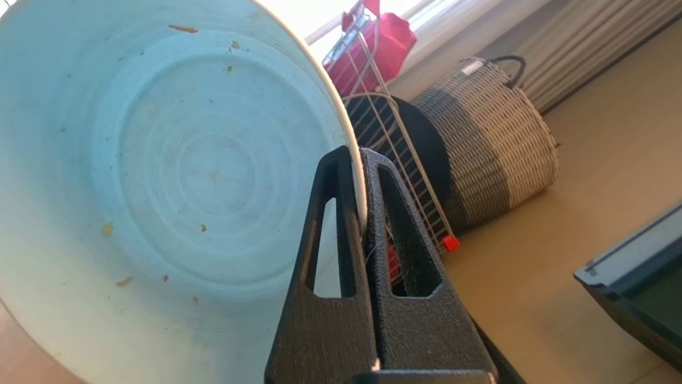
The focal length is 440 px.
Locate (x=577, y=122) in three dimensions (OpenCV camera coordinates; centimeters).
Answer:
(63.3, -18.7, 119.1)

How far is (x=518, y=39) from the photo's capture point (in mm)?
1171

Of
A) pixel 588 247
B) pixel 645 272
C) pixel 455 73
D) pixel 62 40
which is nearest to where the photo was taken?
pixel 62 40

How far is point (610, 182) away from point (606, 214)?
0.330 feet

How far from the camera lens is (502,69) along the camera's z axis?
107.9 cm

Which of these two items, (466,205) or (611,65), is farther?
(611,65)

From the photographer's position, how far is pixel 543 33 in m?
1.16

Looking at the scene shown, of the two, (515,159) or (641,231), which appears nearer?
(641,231)

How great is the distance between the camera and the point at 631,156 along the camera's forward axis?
3.364 ft

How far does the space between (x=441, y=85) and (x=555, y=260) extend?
490 mm

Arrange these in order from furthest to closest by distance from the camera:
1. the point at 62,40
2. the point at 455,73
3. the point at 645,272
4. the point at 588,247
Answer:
the point at 455,73 > the point at 588,247 > the point at 645,272 > the point at 62,40

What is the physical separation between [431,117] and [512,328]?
49.6 centimetres

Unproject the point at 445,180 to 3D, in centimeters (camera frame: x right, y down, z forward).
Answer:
(23.6, -2.6, 101.1)

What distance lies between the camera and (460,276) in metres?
1.04

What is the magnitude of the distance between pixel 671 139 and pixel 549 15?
1.399ft

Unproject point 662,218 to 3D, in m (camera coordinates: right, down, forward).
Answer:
(0.534, 0.043, 0.748)

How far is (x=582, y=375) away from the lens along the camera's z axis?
745 mm

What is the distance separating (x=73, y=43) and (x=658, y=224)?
0.87 m

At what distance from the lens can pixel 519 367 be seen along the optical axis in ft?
2.67

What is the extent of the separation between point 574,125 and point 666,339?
0.72 m

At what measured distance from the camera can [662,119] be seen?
105.4 cm

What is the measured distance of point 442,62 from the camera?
1137mm

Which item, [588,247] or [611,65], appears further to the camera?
[611,65]
